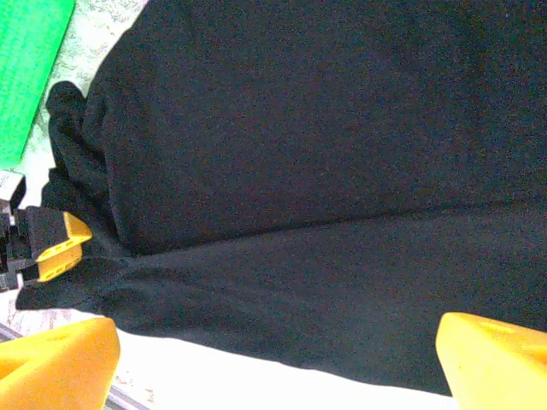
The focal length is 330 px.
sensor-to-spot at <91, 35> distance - 46.0 cm.
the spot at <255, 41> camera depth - 31.5 cm.
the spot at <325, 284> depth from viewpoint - 26.9 cm.
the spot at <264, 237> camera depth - 30.1 cm.
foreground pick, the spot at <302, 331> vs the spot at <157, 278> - The spot at <302, 331>.
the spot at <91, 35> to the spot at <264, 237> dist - 39.6 cm.
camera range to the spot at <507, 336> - 7.4 cm.
